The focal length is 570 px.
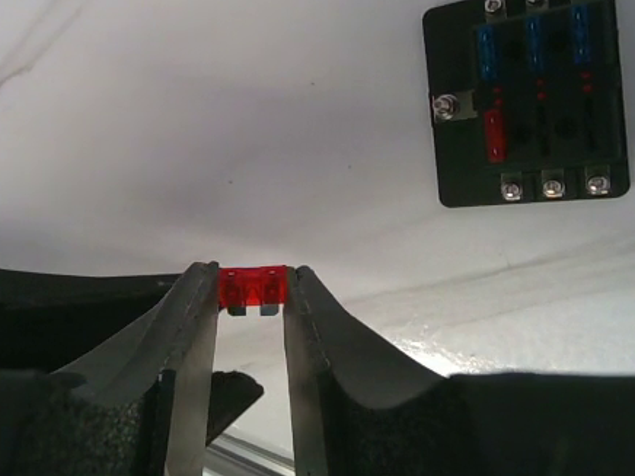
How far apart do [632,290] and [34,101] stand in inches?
14.78

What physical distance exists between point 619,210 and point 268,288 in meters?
0.149

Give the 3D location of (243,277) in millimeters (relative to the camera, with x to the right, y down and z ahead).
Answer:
(-19, 10, 150)

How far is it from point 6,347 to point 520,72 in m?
0.203

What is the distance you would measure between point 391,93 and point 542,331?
120mm

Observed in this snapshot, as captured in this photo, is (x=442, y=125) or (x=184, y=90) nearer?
(x=442, y=125)

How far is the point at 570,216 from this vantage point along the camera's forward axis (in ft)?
0.771

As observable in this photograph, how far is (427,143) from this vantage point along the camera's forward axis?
257 mm

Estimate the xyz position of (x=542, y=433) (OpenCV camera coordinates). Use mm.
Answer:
(12, 11, 34)

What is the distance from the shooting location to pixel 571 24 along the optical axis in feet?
0.658

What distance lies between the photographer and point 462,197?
0.250 meters

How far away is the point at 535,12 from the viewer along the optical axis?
0.208 metres

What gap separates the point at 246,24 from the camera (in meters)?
0.292

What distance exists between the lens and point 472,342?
0.261 metres

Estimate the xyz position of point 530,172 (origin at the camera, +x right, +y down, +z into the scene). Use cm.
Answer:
(8.3, -2.6, 23.2)

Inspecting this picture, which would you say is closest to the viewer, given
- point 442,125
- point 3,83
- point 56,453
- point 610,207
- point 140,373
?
point 56,453

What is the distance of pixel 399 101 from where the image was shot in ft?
0.852

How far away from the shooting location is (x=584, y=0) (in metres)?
0.213

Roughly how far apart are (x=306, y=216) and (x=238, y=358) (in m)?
0.096

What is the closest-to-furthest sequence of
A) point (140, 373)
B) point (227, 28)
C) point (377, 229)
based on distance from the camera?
point (140, 373), point (377, 229), point (227, 28)

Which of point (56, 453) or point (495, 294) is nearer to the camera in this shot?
point (56, 453)

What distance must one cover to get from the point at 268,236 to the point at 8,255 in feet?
0.816
